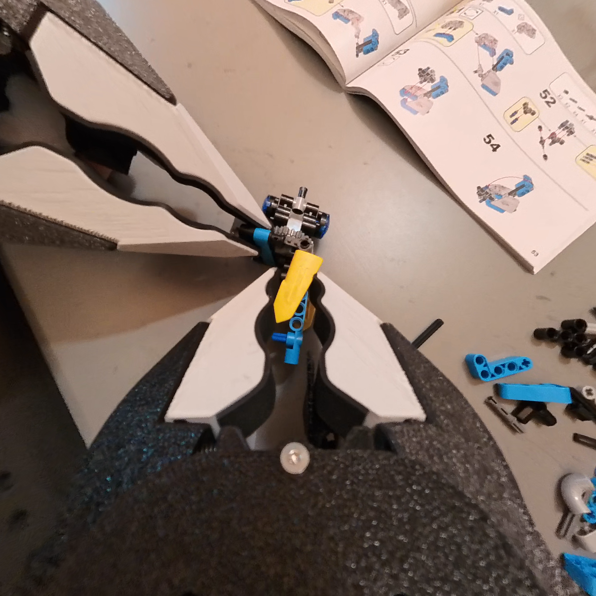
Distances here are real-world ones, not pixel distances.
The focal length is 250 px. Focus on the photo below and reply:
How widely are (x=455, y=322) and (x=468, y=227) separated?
0.214ft

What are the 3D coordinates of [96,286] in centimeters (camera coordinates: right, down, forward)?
(-13.6, -0.8, 16.9)

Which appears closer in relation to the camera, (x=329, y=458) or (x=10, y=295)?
(x=329, y=458)

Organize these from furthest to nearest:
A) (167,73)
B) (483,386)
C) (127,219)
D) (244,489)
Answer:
(167,73) → (483,386) → (127,219) → (244,489)

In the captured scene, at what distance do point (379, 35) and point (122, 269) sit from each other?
0.244 m

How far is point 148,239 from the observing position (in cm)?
10.8

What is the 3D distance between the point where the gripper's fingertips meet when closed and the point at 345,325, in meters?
0.067

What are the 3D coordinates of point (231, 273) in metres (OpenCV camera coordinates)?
(-0.045, -0.016, 0.168)

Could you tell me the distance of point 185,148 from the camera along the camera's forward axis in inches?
4.17

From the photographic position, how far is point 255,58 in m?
0.194

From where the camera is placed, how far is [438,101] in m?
0.170

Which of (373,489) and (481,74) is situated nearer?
(373,489)

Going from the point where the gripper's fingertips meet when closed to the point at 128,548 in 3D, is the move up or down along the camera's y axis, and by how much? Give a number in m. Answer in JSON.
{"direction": "down", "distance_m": 0.056}

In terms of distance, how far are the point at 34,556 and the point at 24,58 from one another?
0.217 metres

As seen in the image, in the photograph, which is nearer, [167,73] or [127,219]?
[127,219]

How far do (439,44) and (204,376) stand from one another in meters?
0.256

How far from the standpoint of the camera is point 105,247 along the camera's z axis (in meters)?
0.103

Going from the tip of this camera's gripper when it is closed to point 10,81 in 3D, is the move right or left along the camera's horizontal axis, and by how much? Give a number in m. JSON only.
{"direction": "left", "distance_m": 0.105}

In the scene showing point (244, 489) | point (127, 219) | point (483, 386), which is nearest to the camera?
point (244, 489)

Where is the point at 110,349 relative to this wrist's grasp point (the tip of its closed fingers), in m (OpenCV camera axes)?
(-0.120, 0.049, 0.009)

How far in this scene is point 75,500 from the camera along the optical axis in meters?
0.049

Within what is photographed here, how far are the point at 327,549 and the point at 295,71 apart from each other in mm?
262

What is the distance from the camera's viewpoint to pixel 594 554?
0.438 ft

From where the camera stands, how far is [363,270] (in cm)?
16.5

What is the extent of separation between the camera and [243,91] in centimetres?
19.0

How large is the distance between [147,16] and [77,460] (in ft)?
1.077

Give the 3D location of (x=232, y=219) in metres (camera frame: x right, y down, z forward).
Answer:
(-0.046, -0.054, 0.174)
